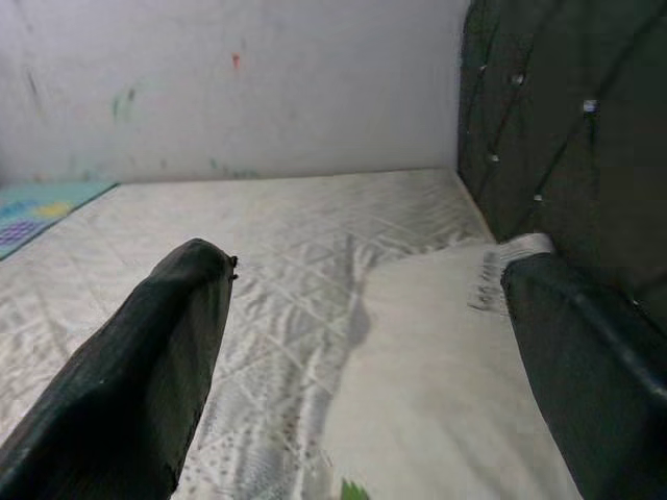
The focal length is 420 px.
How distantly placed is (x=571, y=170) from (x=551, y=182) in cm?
6.5

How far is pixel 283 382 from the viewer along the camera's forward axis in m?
0.67

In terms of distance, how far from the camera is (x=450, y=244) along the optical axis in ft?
3.28

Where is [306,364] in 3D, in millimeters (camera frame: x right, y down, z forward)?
(-46, 196, 701)

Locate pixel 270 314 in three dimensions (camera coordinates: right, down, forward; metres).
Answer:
(-0.124, 0.133, 0.822)

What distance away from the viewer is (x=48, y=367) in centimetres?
74.0

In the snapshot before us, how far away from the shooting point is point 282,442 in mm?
576

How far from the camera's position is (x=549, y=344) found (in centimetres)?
8.5

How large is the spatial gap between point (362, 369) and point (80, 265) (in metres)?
0.88

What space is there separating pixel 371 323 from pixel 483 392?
18.5cm

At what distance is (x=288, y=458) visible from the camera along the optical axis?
55.4 cm

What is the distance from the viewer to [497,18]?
0.93m

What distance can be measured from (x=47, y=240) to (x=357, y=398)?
115.0 centimetres

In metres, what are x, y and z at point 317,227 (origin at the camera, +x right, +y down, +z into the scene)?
(-0.046, -0.047, 1.140)

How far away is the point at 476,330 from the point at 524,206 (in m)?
0.41

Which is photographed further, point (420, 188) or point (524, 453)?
point (420, 188)

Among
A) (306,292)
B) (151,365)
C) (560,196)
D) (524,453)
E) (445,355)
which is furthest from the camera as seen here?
(306,292)

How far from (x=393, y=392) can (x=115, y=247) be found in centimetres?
97.1

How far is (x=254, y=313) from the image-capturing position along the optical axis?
82.9 cm

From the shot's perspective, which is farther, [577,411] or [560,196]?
[560,196]

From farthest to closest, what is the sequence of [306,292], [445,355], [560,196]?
[306,292], [560,196], [445,355]

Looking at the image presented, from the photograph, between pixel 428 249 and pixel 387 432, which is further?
pixel 428 249

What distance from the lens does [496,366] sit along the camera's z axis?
17.44 inches
